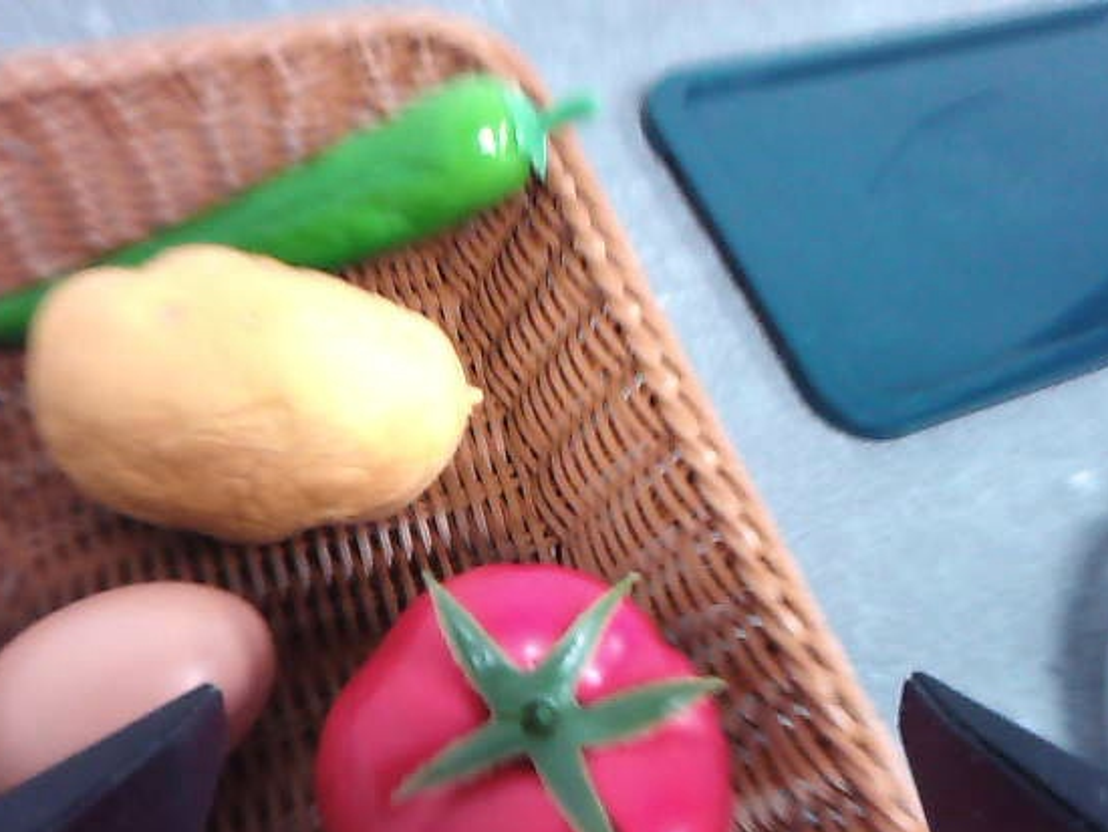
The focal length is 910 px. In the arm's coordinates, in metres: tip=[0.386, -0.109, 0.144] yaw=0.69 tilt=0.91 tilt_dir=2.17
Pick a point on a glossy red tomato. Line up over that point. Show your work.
Glossy red tomato: at (526, 788)
Where the gripper would land: (551, 767)
Gap right in the picture ~ -0.004 m
Gap up in the picture ~ -0.002 m
Picture right, in the arm's axes = (cos(yaw), sin(yaw)) = (cos(0.69), sin(0.69)) = (0.771, 0.637)
Picture up, in the arm's axes = (-sin(yaw), cos(yaw)) = (-0.637, 0.771)
Move = gap right * picture right + gap up * picture up = -0.004 * (0.771, 0.637) + (-0.002) * (-0.637, 0.771) = (-0.002, -0.004) m
New position = tip + move = (0.386, -0.109) + (-0.002, -0.004) = (0.384, -0.113) m
Distance to move = sqrt((-0.002)**2 + (-0.004)**2) = 0.004 m
Lined up before moving (within 0.02 m)? 0.004 < 0.02, so yes
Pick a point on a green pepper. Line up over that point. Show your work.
Green pepper: at (313, 204)
Where the gripper would land: (551, 767)
Gap right in the picture ~ -0.060 m
Gap up in the picture ~ 0.148 m
Picture right, in the arm's axes = (cos(yaw), sin(yaw)) = (cos(0.69), sin(0.69)) = (0.771, 0.637)
Picture up, in the arm's axes = (-sin(yaw), cos(yaw)) = (-0.637, 0.771)
Move = gap right * picture right + gap up * picture up = -0.060 * (0.771, 0.637) + 0.148 * (-0.637, 0.771) = (-0.141, 0.076) m
New position = tip + move = (0.386, -0.109) + (-0.141, 0.076) = (0.245, -0.033) m
Distance to move = sqrt((-0.141)**2 + 0.076**2) = 0.160 m
Lined up before moving (within 0.02 m)? 0.160 >= 0.02, so no
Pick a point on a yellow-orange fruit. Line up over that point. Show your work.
Yellow-orange fruit: at (238, 393)
Where the gripper would land: (551, 767)
Gap right in the picture ~ -0.065 m
Gap up in the picture ~ 0.077 m
Picture right, in the arm's axes = (cos(yaw), sin(yaw)) = (cos(0.69), sin(0.69)) = (0.771, 0.637)
Picture up, in the arm's axes = (-sin(yaw), cos(yaw)) = (-0.637, 0.771)
Move = gap right * picture right + gap up * picture up = -0.065 * (0.771, 0.637) + 0.077 * (-0.637, 0.771) = (-0.099, 0.018) m
New position = tip + move = (0.386, -0.109) + (-0.099, 0.018) = (0.287, -0.091) m
Distance to move = sqrt((-0.099)**2 + 0.018**2) = 0.101 m
Lined up before moving (within 0.02 m)? 0.101 >= 0.02, so no
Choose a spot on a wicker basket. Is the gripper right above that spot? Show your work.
Wicker basket: at (633, 442)
Where the gripper would land: (551, 767)
Gap right in the picture ~ 0.022 m
Gap up in the picture ~ 0.085 m
Picture right, in the arm's axes = (cos(yaw), sin(yaw)) = (cos(0.69), sin(0.69)) = (0.771, 0.637)
Picture up, in the arm's axes = (-sin(yaw), cos(yaw)) = (-0.637, 0.771)
Move = gap right * picture right + gap up * picture up = 0.022 * (0.771, 0.637) + 0.085 * (-0.637, 0.771) = (-0.037, 0.080) m
New position = tip + move = (0.386, -0.109) + (-0.037, 0.080) = (0.349, -0.029) m
Distance to move = sqrt((-0.037)**2 + 0.080**2) = 0.088 m
Lined up (within 0.02 m)? 0.088 >= 0.02, so no
